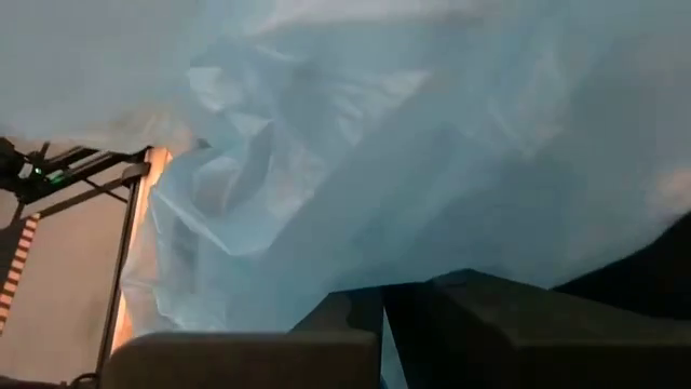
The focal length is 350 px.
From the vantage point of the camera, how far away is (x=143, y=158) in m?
0.599

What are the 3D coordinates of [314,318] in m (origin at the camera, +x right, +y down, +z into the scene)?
(-0.006, 0.022, 0.064)

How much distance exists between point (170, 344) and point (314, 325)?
0.028 metres

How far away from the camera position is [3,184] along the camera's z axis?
60.9cm

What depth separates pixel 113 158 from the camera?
61.4 cm

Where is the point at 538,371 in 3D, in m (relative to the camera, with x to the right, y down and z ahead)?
(0.019, 0.017, 0.034)

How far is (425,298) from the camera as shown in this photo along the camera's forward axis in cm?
7.1

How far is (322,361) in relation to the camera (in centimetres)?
3.5

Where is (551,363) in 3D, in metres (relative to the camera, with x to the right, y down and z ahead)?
(0.020, 0.016, 0.033)

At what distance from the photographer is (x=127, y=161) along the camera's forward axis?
0.608 metres

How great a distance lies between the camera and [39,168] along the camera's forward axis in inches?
25.28

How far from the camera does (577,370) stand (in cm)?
3.3

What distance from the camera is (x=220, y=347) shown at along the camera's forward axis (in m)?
0.036
